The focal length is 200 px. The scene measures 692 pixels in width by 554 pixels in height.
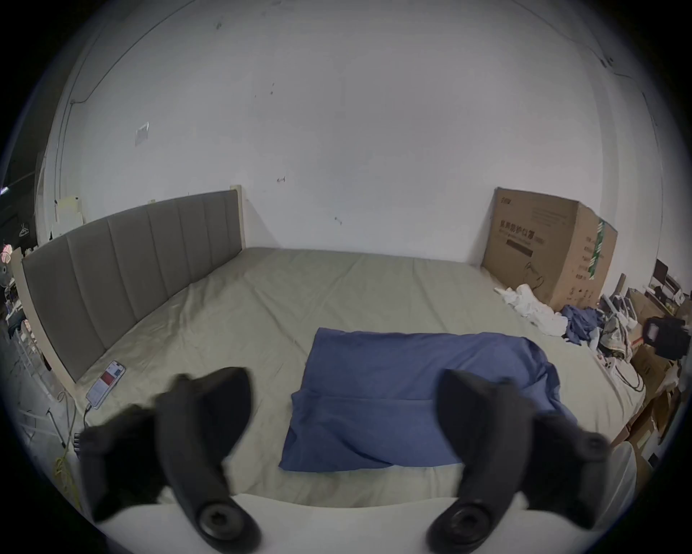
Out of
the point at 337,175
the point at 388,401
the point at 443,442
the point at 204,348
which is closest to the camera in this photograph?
the point at 443,442

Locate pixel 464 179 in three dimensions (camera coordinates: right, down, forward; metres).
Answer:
(0.670, -0.556, 0.950)

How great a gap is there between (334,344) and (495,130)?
141.5 centimetres

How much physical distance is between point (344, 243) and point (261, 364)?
87.7 cm

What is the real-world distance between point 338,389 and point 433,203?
104.6 cm

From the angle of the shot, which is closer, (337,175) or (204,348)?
(204,348)

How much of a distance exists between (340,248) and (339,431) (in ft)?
3.270

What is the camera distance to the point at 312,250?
3.748 feet

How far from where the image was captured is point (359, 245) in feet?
3.813

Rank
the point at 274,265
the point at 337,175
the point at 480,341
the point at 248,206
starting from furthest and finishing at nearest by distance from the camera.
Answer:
the point at 248,206 > the point at 337,175 > the point at 274,265 > the point at 480,341

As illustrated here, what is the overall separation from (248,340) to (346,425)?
31.3 cm

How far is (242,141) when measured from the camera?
0.928 meters

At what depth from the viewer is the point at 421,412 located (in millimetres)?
301

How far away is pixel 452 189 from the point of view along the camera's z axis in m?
0.983

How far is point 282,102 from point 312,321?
1.159m

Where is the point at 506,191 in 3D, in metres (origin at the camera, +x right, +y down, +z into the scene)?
(0.899, -0.486, 0.849)

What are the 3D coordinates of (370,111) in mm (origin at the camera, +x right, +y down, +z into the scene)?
(127, -873, 840)

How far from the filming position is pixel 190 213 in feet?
2.169

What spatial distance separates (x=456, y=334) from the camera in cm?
51.2

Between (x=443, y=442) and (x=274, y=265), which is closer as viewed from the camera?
(x=443, y=442)

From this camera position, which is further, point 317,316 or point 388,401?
point 317,316

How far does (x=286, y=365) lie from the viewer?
401 millimetres

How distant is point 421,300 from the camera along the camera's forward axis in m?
0.681
